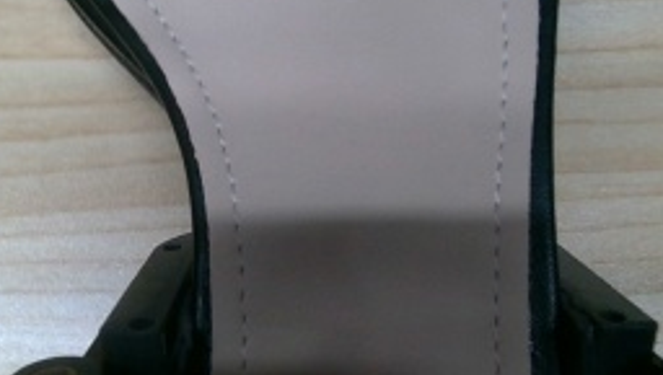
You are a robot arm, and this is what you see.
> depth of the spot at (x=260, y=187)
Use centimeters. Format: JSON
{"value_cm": 6.7}
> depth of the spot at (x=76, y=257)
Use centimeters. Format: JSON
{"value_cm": 10.5}
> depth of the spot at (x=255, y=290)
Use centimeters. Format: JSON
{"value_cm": 6.2}
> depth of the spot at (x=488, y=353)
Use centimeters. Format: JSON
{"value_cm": 6.2}
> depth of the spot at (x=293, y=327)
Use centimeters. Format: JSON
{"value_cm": 6.2}
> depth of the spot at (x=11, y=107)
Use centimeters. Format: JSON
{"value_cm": 10.3}
